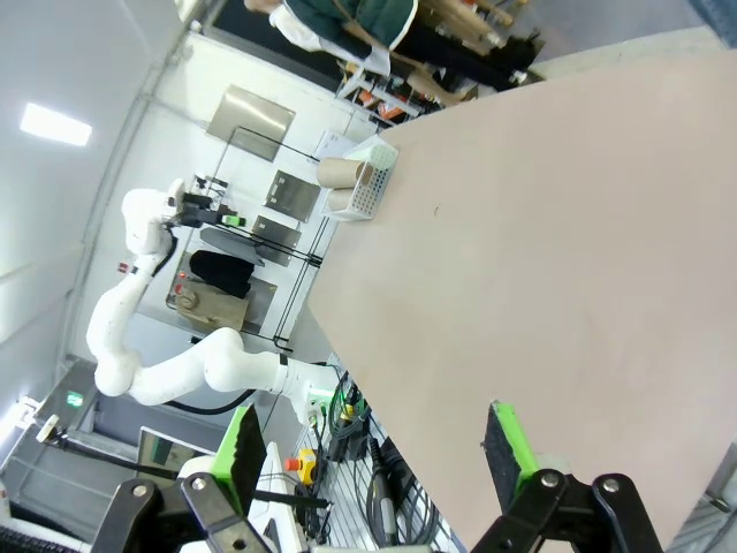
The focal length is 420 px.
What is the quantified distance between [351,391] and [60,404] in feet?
13.272

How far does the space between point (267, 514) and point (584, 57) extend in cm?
242.7

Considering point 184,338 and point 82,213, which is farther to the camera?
point 184,338

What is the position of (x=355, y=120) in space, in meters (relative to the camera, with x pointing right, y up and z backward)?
(-0.158, 1.867, -4.297)

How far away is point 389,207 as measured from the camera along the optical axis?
93.8cm

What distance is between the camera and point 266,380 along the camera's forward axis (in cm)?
108.8

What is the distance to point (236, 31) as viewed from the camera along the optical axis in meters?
3.715

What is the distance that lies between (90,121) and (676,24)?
148.55 inches

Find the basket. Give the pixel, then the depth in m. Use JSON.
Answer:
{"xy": [371, 186], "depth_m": 0.993}

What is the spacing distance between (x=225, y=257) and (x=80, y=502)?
279.7 cm

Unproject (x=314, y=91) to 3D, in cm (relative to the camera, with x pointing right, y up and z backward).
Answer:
(-58.8, 215.0, -411.7)

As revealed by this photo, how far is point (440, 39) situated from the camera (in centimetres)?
192.3

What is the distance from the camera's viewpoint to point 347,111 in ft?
13.955

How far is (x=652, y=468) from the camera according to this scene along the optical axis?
0.833ft

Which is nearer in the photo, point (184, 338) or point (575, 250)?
point (575, 250)

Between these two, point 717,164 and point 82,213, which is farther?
point 82,213

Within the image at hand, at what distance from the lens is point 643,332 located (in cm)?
30.8

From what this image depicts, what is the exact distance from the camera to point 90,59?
210.1 centimetres
